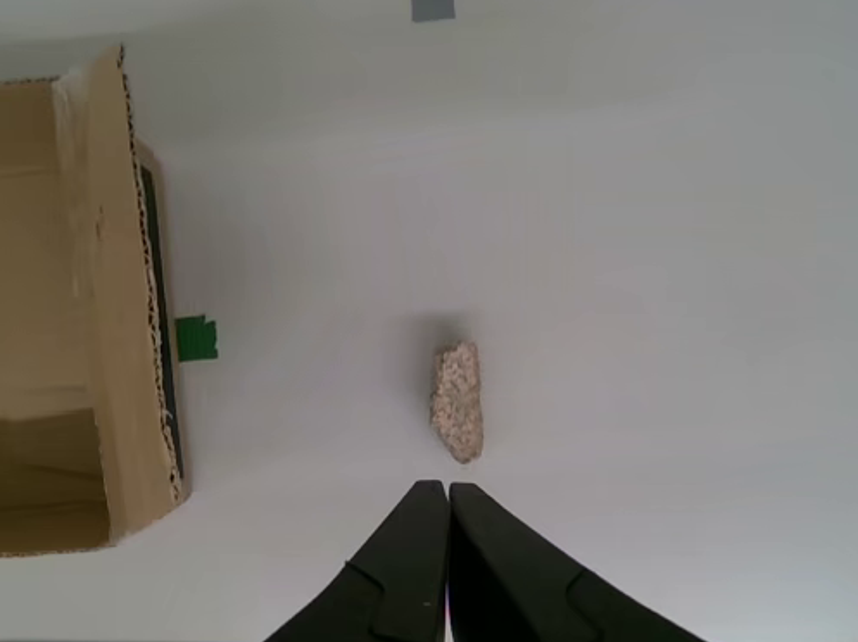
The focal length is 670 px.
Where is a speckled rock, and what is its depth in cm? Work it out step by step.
Location: (456, 385)
Opposite edges: (456, 346), (456, 459)
Size in the image = 459 - 346 = 113 px
Real size ≈ 6.2 cm
Distance from the camera = focal length · real size / size in the image = 670 · 6.2 / 113 = 36.8 cm
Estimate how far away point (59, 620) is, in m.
0.39
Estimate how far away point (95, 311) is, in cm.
26.4
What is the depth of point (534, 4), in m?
0.39
